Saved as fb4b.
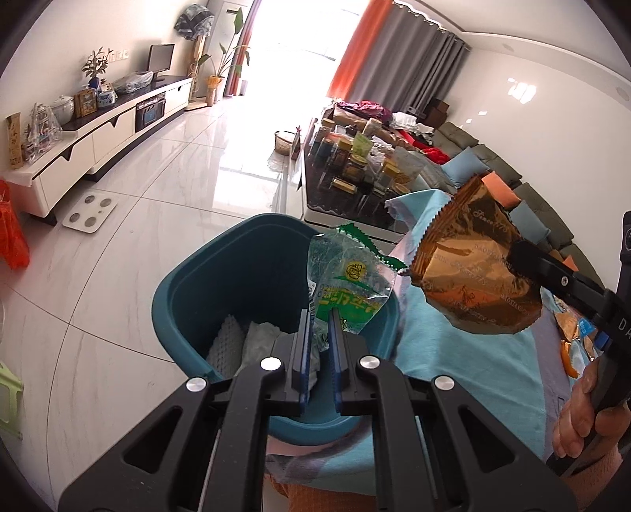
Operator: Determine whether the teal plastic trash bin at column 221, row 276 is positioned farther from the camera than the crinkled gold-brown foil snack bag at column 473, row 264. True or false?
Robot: True.
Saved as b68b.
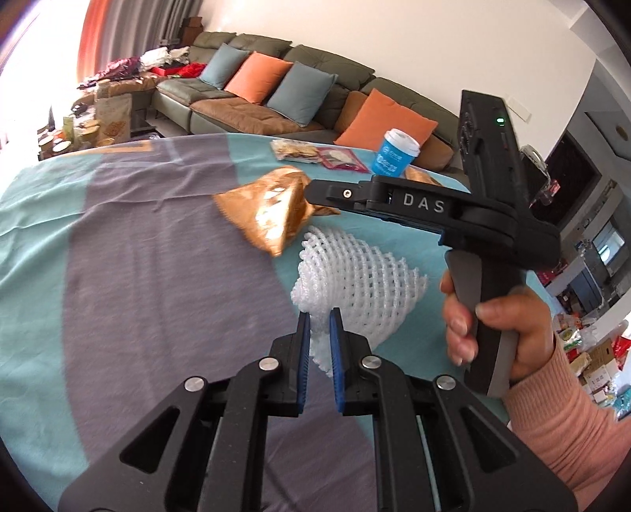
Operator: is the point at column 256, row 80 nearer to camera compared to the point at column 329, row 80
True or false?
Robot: False.
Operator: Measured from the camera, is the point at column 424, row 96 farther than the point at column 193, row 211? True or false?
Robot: True.
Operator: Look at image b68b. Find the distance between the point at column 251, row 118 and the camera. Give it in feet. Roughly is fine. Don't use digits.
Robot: Four feet.
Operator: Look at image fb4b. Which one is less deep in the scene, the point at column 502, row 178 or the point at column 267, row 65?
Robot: The point at column 502, row 178.
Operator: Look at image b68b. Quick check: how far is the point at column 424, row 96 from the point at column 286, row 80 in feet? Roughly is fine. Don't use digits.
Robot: Three feet.
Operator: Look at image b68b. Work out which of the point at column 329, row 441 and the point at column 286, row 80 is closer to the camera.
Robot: The point at column 329, row 441.
